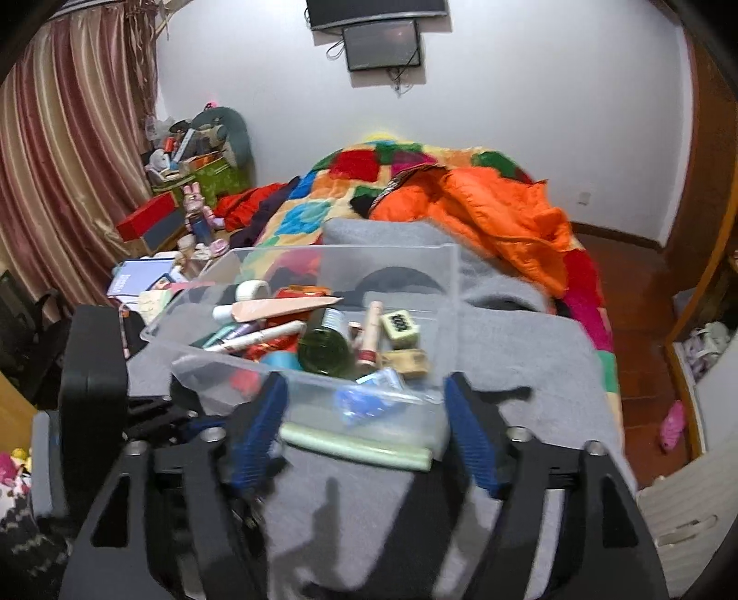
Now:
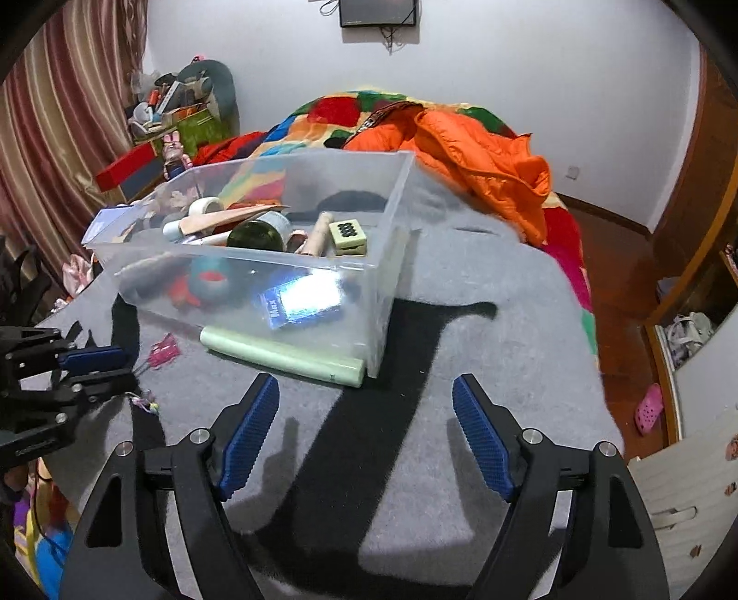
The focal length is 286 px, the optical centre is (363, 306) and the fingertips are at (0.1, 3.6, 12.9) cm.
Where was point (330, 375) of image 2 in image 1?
[403, 463]
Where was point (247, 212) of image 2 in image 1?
[303, 306]
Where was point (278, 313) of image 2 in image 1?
[351, 412]
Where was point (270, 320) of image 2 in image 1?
[344, 417]
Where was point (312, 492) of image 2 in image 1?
[395, 557]
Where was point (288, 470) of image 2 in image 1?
[375, 540]
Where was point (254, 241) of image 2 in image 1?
[323, 346]
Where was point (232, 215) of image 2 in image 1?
[286, 308]
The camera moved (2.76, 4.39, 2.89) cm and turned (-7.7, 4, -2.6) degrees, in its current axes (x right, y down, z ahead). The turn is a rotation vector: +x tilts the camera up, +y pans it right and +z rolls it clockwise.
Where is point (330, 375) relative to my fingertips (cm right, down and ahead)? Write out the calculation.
Match in image 1: (403, 463)
Lens distortion: too large to triangulate
Estimated depth: about 14.5 cm
Right of the camera = (x - centre x) * depth / focal length = (330 - 363) * 14.5 / 286 = -1.7 cm
Down from the camera = (y - centre y) * depth / focal length = (375 - 306) * 14.5 / 286 = 3.5 cm
From the fingertips = (right, down, depth) - fingertips = (-1.7, 3.5, 14.5) - (0.1, 3.6, 12.9) = (-1.8, -0.1, 1.6) cm
Would closing now pinch that exact spot? no
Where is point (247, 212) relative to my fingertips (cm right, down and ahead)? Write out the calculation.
Match in image 1: (303, 306)
Lens distortion: too large to triangulate
Estimated depth: about 22.4 cm
Right of the camera: about -10.0 cm
Down from the camera: about -8.2 cm
From the fingertips = (right, down, depth) - fingertips = (-10.0, -8.2, 22.4) - (0.1, 3.6, 12.9) = (-10.1, -11.8, 9.5) cm
Would closing now pinch that exact spot? no
